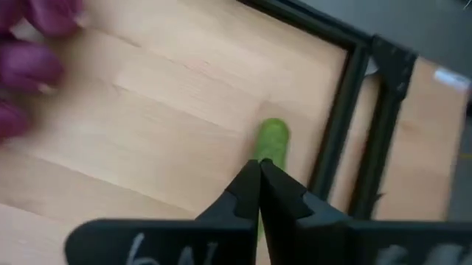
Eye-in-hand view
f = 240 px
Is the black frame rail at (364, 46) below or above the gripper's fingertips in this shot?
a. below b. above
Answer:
b
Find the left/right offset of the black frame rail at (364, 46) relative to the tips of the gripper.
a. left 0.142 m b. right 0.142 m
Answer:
b
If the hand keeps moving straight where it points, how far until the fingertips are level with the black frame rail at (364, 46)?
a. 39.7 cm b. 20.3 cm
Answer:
b
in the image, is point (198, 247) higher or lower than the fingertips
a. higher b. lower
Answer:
b
